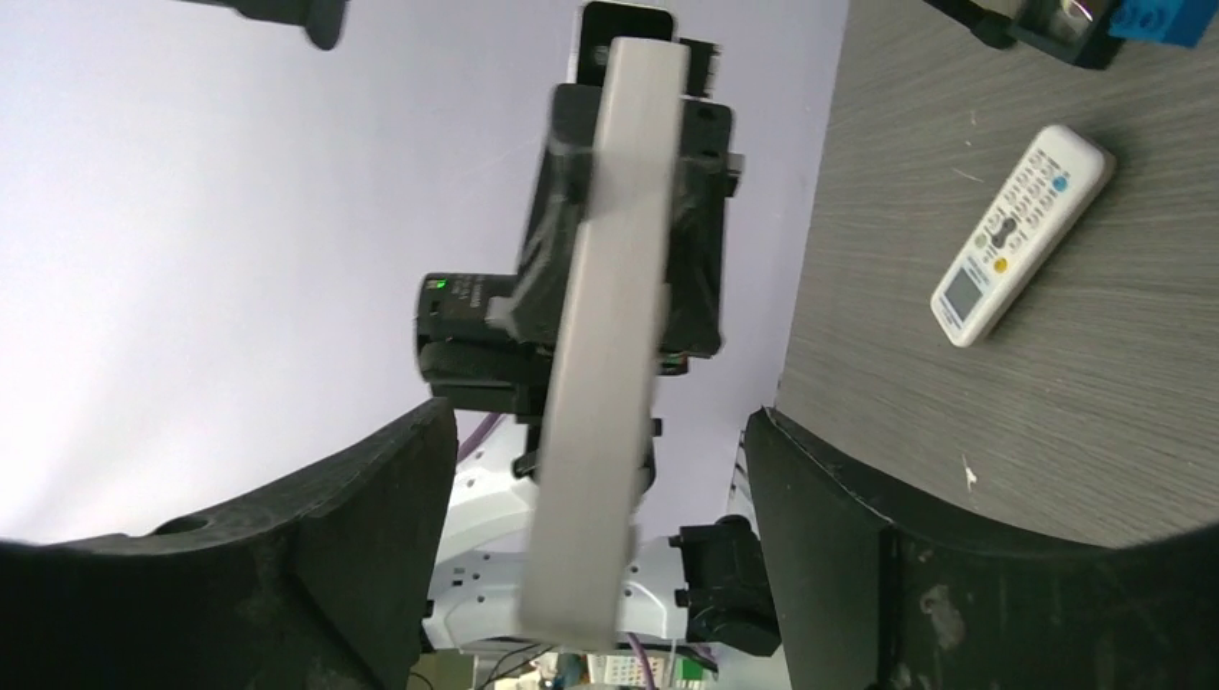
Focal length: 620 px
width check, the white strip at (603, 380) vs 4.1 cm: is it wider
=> No
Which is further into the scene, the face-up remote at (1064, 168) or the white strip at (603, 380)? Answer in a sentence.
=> As for the face-up remote at (1064, 168) and the white strip at (603, 380), the farther away is the face-up remote.
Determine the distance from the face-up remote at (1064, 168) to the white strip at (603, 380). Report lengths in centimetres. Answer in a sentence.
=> The real-world distance between the face-up remote at (1064, 168) and the white strip at (603, 380) is approximately 32.4 cm.
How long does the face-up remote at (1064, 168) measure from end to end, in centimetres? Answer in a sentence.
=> The maximum extent of the face-up remote at (1064, 168) is roughly 13.1 cm.
